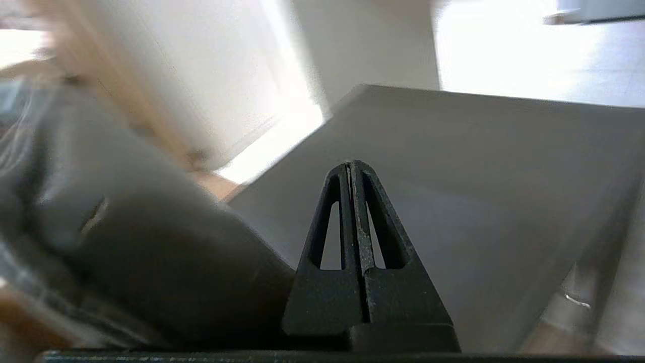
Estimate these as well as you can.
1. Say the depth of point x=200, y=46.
~1.56 meters.
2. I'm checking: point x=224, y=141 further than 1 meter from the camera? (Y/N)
Y.
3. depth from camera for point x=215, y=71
~1.64 meters.
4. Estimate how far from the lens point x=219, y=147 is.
~1.78 meters.
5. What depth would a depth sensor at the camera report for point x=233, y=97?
~1.73 meters.
